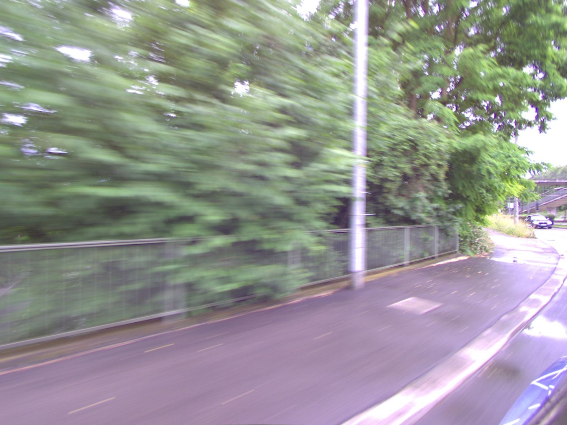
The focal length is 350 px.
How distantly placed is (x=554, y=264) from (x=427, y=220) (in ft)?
12.4

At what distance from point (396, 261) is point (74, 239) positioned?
6940mm

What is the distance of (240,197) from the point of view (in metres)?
4.59

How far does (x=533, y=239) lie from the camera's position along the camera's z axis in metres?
19.7

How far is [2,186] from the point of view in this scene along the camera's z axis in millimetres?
3173

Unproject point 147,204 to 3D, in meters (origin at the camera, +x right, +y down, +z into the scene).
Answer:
(-1.70, -0.10, 4.31)

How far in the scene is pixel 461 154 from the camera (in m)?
10.4

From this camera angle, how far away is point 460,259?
10832mm

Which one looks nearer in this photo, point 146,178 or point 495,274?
point 146,178

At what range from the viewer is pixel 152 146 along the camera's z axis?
15.5ft

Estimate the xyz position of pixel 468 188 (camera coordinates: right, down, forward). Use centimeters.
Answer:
(572, -71, 1134)

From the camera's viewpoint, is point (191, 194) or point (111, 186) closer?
point (111, 186)

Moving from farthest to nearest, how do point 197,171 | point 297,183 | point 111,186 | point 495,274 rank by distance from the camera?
point 495,274 > point 297,183 > point 197,171 > point 111,186

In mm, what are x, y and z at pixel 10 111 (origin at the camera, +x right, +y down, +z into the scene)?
(-2614, -933, 3195)

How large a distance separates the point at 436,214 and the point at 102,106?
410 inches

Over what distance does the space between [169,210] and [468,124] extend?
1378 centimetres

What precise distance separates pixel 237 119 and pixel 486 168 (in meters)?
8.82

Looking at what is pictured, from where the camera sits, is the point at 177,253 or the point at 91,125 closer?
the point at 91,125

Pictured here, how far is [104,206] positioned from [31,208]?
87 centimetres

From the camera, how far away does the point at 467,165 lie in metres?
11.7

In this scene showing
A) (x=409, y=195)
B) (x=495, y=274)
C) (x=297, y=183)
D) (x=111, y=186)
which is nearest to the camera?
(x=111, y=186)

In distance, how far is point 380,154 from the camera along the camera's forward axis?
30.1ft

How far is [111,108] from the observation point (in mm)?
4079
